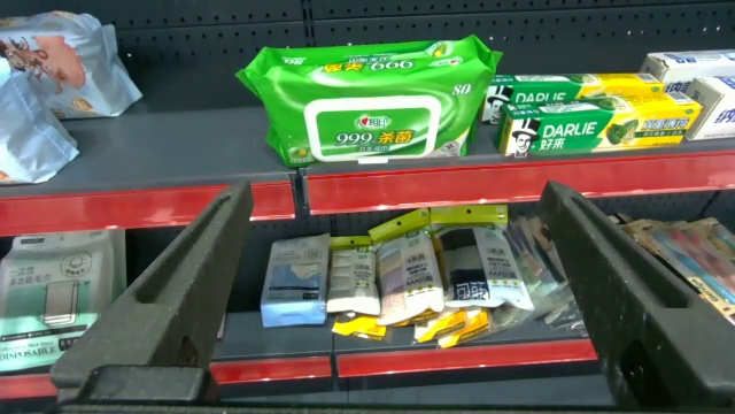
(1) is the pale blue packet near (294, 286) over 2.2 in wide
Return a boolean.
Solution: True
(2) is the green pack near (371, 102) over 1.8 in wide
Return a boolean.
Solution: True
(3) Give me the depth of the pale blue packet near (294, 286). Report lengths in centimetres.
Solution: 72.3 cm
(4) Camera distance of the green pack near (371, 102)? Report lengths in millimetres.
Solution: 311 mm
